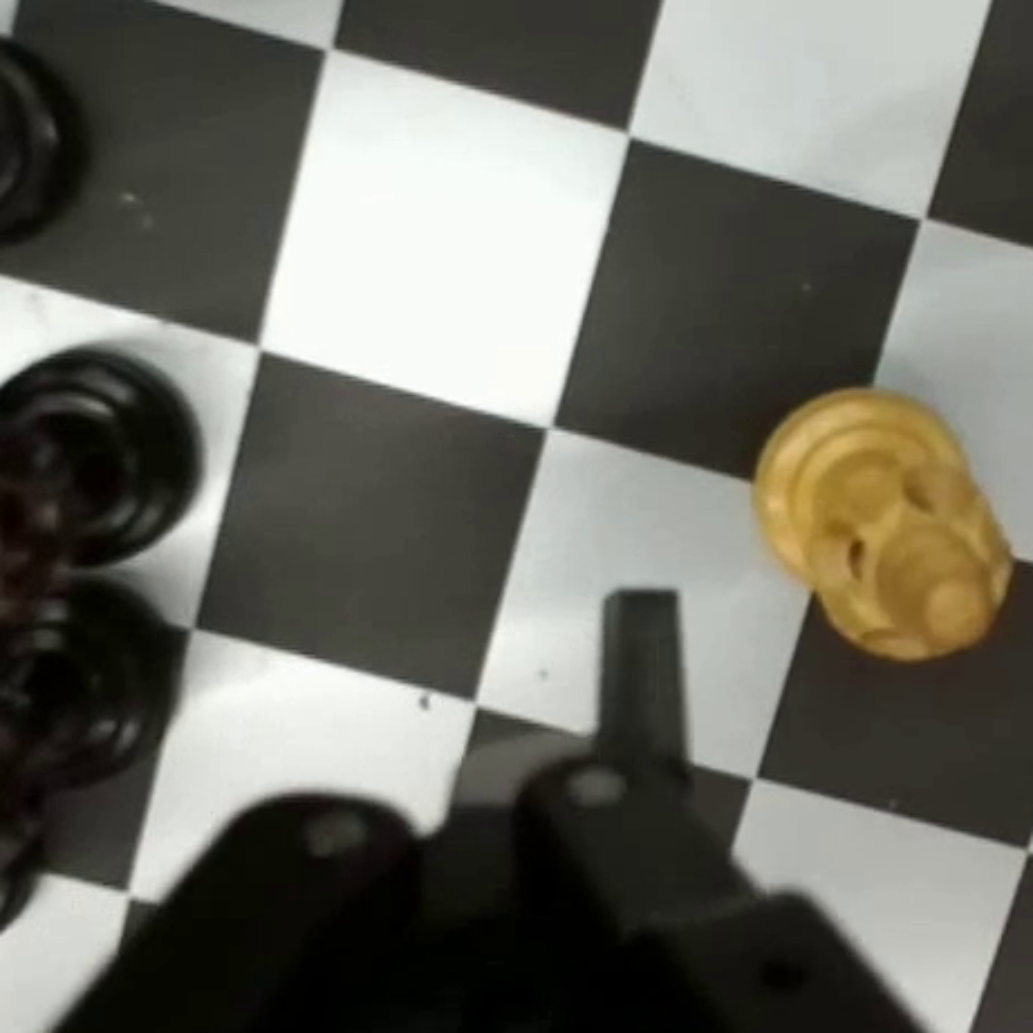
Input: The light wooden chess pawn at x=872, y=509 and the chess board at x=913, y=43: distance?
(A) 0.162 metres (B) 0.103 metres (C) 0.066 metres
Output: (C) 0.066 metres
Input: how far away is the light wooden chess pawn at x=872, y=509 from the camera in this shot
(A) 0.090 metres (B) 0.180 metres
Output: (B) 0.180 metres
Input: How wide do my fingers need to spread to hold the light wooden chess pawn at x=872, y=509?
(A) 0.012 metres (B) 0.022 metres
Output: (B) 0.022 metres
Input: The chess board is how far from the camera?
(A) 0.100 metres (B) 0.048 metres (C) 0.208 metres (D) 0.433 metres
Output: (C) 0.208 metres
